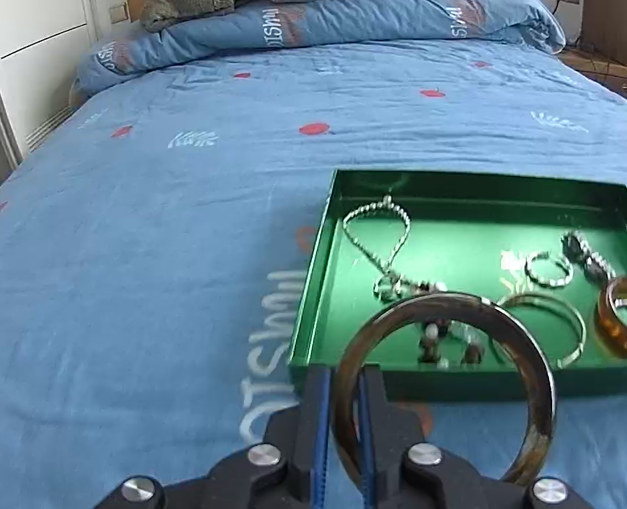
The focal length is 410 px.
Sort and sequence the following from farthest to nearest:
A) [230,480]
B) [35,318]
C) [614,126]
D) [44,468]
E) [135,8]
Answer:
[135,8] → [614,126] → [35,318] → [44,468] → [230,480]

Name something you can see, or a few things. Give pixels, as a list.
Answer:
- dark bangle (447, 385)

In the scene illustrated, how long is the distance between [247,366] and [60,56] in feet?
5.291

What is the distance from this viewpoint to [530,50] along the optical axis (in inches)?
40.04

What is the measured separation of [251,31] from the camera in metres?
1.041

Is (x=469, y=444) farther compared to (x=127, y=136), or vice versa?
(x=127, y=136)

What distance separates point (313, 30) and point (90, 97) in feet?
2.369

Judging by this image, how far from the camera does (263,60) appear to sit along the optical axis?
97.7 cm

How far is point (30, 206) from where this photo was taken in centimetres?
51.6

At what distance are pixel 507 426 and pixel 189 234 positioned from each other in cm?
31.3

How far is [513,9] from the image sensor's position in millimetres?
1001

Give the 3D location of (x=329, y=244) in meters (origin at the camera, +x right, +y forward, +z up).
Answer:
(0.012, 0.324, 0.008)

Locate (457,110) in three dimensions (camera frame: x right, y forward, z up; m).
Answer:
(0.219, 0.580, 0.226)

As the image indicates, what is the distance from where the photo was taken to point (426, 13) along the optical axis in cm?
102.7

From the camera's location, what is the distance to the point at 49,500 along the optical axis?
186mm

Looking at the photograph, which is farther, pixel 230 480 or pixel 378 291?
pixel 378 291

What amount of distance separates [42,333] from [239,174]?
0.903 feet

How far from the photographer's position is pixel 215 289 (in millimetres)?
315
